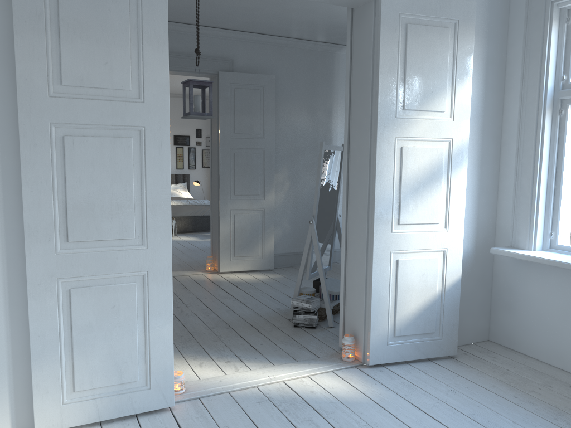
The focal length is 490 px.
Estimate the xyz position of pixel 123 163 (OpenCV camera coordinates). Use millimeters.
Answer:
(-782, -290, 2386)

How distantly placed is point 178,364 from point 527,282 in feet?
8.04

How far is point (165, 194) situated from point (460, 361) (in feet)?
7.41

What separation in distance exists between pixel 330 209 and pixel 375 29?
5.47 feet

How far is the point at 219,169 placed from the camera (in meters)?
5.75

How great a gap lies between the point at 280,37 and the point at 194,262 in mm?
3041

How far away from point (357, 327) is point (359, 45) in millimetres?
1837

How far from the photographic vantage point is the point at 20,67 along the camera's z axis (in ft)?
7.06

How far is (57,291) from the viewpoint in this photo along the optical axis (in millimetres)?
2325

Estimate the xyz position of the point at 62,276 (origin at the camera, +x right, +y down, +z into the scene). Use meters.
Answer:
(-1.05, 0.25, 2.32)

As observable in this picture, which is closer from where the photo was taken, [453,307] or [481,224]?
[453,307]

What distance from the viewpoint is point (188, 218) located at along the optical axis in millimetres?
9200

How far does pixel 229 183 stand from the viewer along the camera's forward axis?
228 inches

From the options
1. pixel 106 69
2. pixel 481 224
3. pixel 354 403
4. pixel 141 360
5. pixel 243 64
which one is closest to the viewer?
pixel 106 69

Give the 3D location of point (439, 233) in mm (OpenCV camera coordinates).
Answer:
(1007, 67, 3241)

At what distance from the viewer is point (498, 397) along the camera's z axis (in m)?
2.83

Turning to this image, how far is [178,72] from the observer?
551 centimetres

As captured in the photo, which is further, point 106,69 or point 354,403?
point 354,403

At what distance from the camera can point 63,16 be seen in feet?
7.23

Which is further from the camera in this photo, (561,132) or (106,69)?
(561,132)

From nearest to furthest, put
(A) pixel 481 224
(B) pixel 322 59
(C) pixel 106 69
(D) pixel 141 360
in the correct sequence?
(C) pixel 106 69 → (D) pixel 141 360 → (A) pixel 481 224 → (B) pixel 322 59

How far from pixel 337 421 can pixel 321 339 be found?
119 centimetres

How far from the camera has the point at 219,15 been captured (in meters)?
5.05
